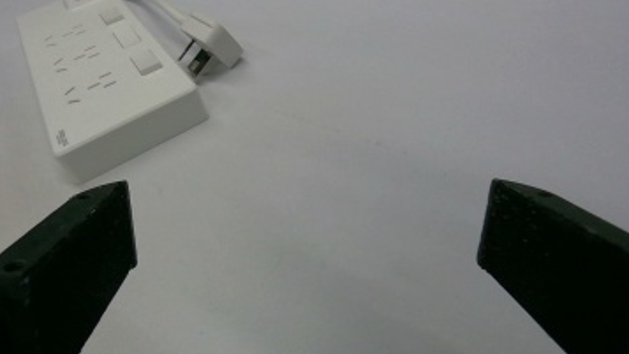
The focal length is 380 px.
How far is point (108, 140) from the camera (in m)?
0.21
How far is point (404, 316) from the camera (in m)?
0.14
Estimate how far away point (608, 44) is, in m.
0.23
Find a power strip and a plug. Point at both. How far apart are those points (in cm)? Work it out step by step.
Power strip: at (118, 97), depth ≈ 22.5 cm
Plug: at (207, 32), depth ≈ 24.3 cm
Gap across the image ≈ 6.6 cm
Depth gap = 24.3 - 22.5 = 1.8 cm
Distance = √(gap across the image² + depth gap²) = √(6.6² + 1.8²) = 6.8 cm
